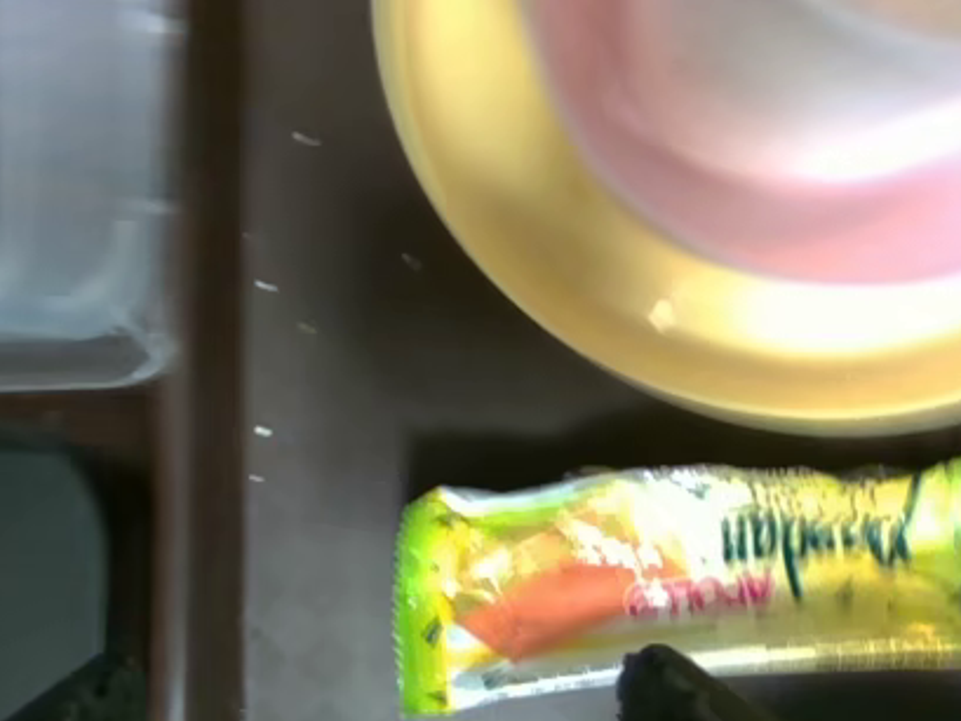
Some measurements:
Q: Should a planner that only sees the right half of the picture be able to grasp the snack wrapper?
A) yes
B) no
A: A)
Q: Which side of the image, left or right, is nearer to the snack wrapper?
A) right
B) left
A: A)
Q: Suppose a sheet of paper hides the photo's right half. Would most of the pink bowl @ (926, 221) be hidden?
A) no
B) yes
A: B)
Q: Is the pink bowl @ (926, 221) neither right of the centre nor in the exact middle of the photo?
A) yes
B) no
A: B)
